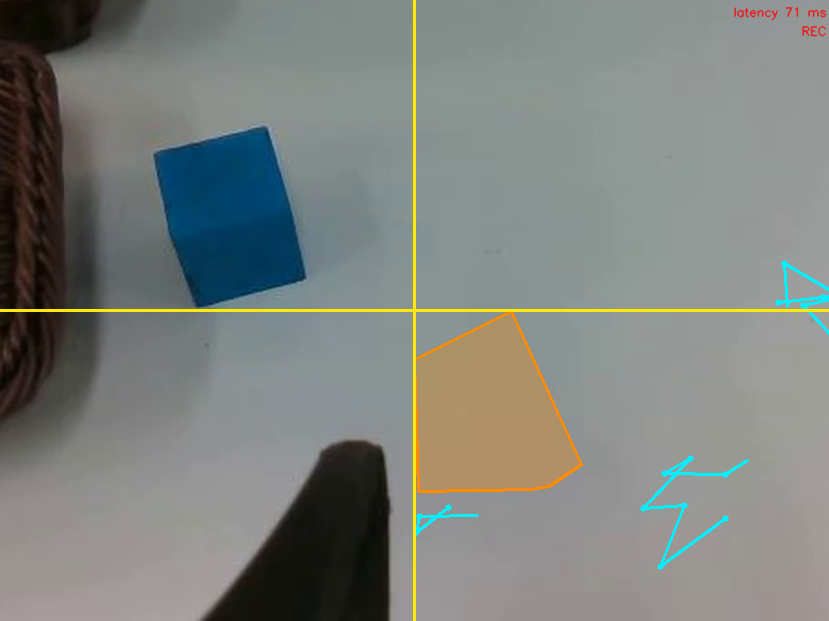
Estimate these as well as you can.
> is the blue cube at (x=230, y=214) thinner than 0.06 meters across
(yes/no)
yes
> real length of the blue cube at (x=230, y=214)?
0.068 meters
